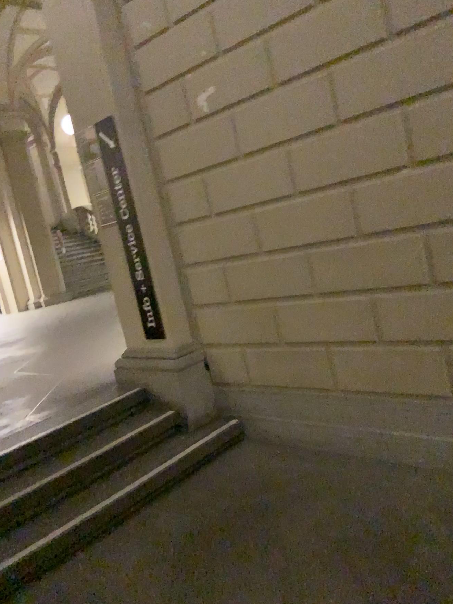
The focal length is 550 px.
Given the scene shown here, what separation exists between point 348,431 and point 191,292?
1340mm

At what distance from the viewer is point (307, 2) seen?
8.43ft

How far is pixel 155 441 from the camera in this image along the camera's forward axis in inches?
137

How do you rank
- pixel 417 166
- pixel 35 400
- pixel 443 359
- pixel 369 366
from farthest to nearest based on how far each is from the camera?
pixel 35 400, pixel 369 366, pixel 443 359, pixel 417 166

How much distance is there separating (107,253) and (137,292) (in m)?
0.37

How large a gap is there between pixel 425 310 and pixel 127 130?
2.16 m

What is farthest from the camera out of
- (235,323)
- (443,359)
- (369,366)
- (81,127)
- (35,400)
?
(35,400)

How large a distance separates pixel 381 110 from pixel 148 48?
5.41 ft

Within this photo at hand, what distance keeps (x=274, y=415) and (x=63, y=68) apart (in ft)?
8.98

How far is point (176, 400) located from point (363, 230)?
175 cm

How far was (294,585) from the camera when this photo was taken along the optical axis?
83.2 inches

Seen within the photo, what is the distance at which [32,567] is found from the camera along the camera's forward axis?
8.49ft

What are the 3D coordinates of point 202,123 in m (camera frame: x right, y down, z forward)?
(-0.14, -1.06, 3.21)

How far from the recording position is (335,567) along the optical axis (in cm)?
216

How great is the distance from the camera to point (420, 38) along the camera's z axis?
2.27 metres

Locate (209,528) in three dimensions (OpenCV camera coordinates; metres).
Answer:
(-0.08, 1.08, 2.63)

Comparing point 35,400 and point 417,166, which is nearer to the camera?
point 417,166

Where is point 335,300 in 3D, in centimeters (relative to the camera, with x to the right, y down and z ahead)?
(58, -1, 291)

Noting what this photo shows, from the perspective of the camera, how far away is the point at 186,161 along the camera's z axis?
3.38 metres

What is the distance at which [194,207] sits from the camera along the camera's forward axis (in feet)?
11.3

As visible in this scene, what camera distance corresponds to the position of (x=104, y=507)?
2838 mm

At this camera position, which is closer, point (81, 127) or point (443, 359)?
point (443, 359)

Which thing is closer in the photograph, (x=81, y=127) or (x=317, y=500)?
(x=317, y=500)
